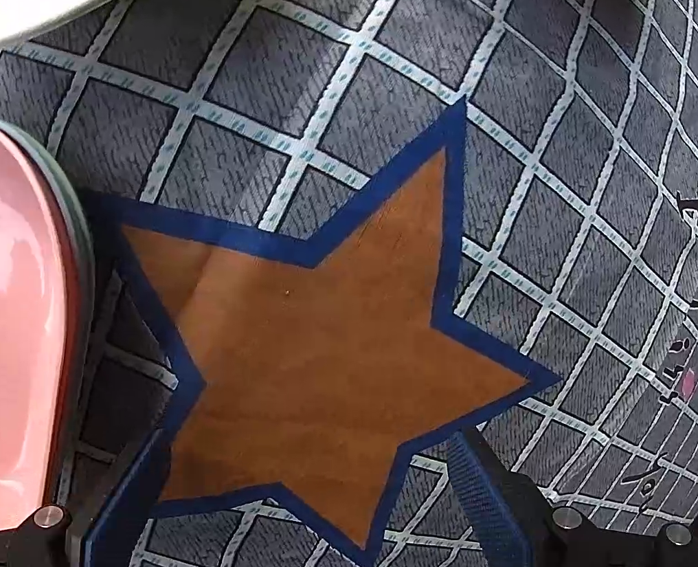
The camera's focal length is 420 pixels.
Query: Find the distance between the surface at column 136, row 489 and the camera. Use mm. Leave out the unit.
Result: 82
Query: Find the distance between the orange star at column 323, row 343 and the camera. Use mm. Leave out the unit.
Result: 142
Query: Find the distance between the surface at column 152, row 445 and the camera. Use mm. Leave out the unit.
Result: 95
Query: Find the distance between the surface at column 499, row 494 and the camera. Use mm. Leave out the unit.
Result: 79
